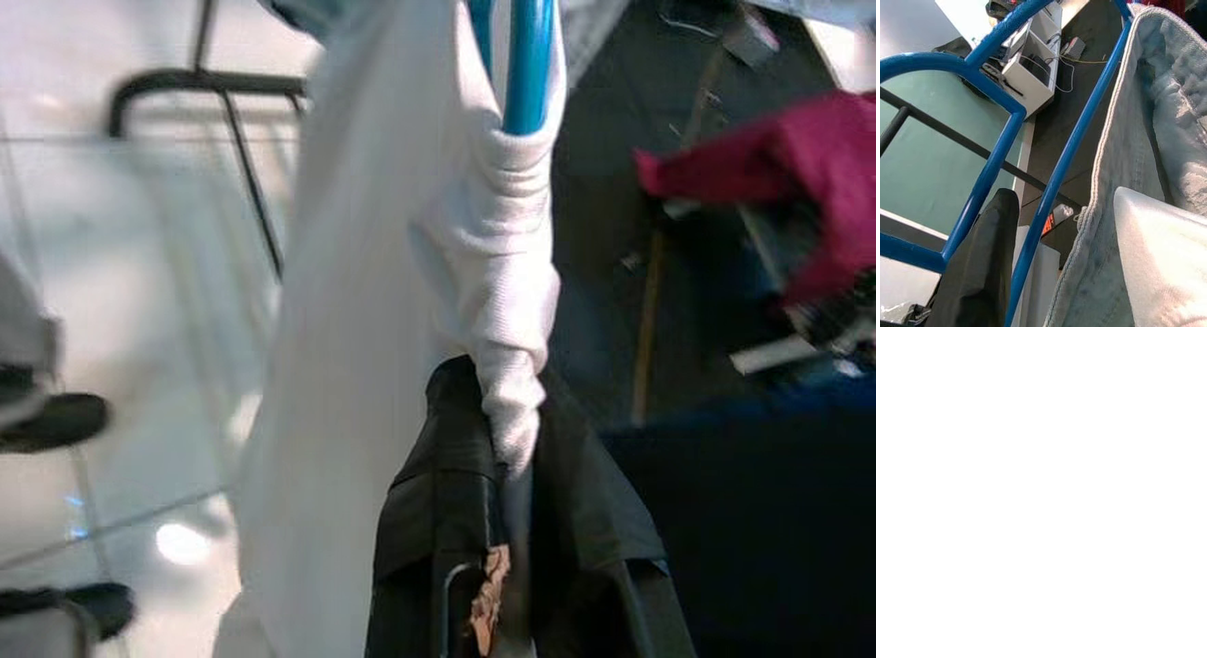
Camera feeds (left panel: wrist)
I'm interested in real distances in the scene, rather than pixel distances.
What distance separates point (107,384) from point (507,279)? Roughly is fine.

About 74 cm, straight-line.

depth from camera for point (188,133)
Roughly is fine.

83 cm or so.

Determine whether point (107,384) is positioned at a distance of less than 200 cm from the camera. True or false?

true

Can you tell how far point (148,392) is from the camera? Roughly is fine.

Around 70 cm.

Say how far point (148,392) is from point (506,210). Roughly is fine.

It comes to 73 cm.

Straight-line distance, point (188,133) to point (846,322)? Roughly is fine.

Close to 111 cm.

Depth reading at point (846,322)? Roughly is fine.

That's 93 cm.

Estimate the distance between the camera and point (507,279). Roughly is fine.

The depth is 8 cm.

